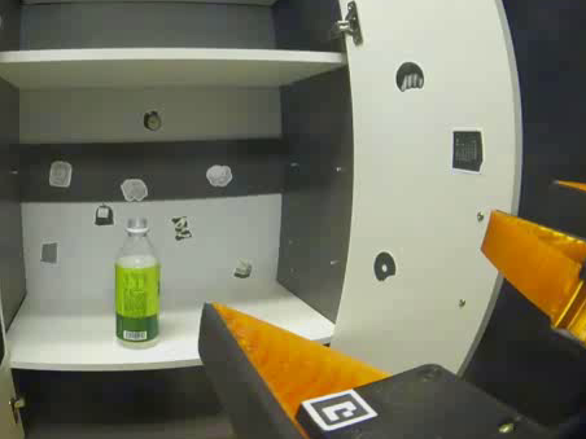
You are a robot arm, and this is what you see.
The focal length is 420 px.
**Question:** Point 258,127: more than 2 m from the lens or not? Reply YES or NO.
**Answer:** NO

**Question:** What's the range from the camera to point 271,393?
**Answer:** 10.6 cm

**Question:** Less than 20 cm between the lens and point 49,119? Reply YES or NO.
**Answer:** NO

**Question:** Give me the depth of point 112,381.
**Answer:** 70.2 cm

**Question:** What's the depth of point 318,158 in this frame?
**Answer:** 65.6 cm

